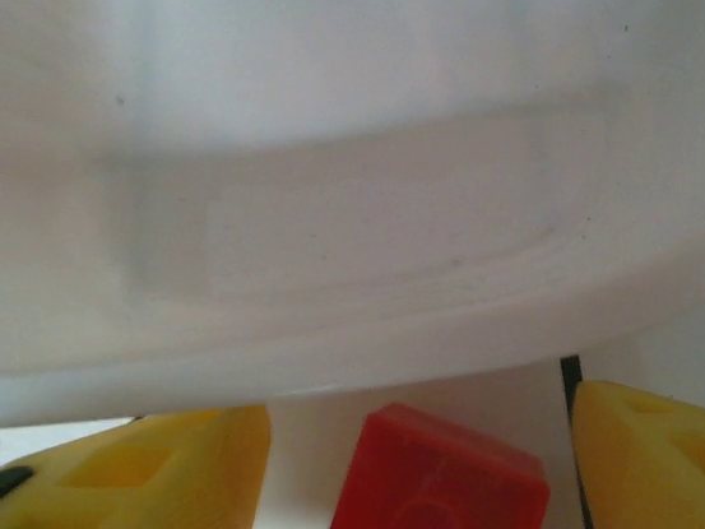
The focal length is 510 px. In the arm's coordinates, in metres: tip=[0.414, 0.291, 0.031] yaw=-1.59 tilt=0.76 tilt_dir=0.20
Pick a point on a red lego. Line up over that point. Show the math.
Red lego: at (440, 477)
Spot straight below the gripper: (418, 414)
Gap right in the image ≈ 0.004 m
Gap up in the image ≈ -0.009 m
Image right, in the arm's axes = (cos(yaw), sin(yaw)) = (cos(-1.59), sin(-1.59)) = (-0.019, -1.000)
Image up, in the arm's axes = (-sin(yaw), cos(yaw)) = (1.000, -0.019)
Move = gap right × image right + gap up × image up = 0.004 × (-0.019, -1.000) + (-0.009) × (1.000, -0.019) = (-0.009, -0.004) m
Goal = tip + move = (0.414, 0.291) + (-0.009, -0.004) = (0.405, 0.287) m
Distance to move = √((-0.009)² + (-0.004)²) = 0.010 m
Lined up already (within 0.02 m)? 0.010 < 0.02, so yes
